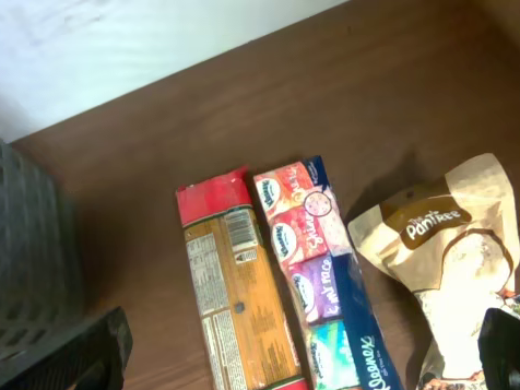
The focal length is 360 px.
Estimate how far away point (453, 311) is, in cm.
30.1
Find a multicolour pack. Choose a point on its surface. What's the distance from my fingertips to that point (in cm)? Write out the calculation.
Where the fingertips would meet: at (305, 325), depth: about 9.5 cm
Multicolour pack: at (354, 369), depth: about 27.7 cm
Forward = object depth - fingertip depth = 27.7 - 9.5 = 18.2 cm
Right of the fingertips: about 3.8 cm
Down from the fingertips: about 10.2 cm
Straight-line distance = sqrt(forward^2 + right^2 + down^2) = sqrt(18.2^2 + 3.8^2 + 10.2^2) = 21.2 cm
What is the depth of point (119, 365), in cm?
9.0
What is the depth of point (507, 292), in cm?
31.4
